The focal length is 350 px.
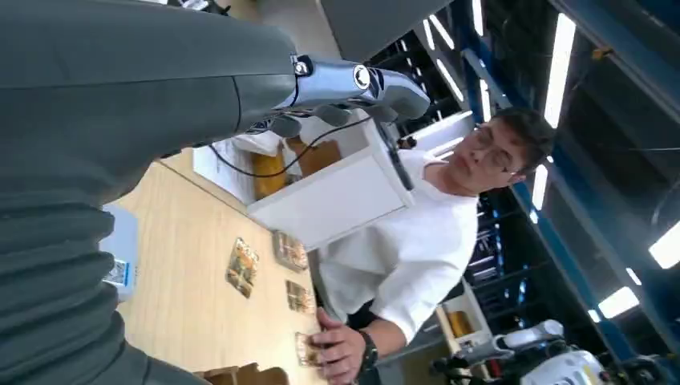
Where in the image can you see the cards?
[242,267]

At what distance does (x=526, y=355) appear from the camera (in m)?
1.720

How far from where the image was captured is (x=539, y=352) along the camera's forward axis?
5.439ft

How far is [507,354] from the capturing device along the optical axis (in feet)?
5.616
